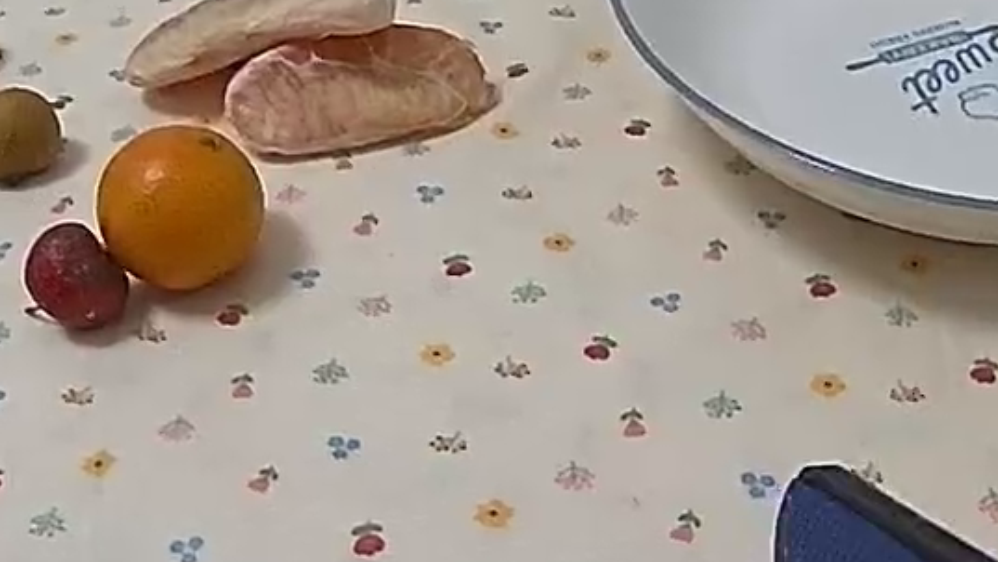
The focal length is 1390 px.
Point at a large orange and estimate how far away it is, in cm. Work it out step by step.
Position in the image: (177, 192)
Edge pixels: (180, 125), (180, 291)
Size in the image = 291 - 125 = 166 px
Real size ≈ 4.1 cm
Distance from the camera = focal length × real size / size in the image = 1390 × 4.1 / 166 = 34.3 cm
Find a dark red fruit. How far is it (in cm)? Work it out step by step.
Position in the image: (75, 285)
Edge pixels: (39, 235), (106, 324)
Size in the image = √((106 - 39)² + (324 - 235)²) = 111 px
Real size ≈ 2.7 cm
Distance from the camera = focal length × real size / size in the image = 1390 × 2.7 / 111 = 33.8 cm
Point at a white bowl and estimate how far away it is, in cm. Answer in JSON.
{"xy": [961, 32], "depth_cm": 38.8}
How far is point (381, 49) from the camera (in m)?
0.396
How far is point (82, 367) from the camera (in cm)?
33.3
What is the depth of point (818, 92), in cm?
37.2
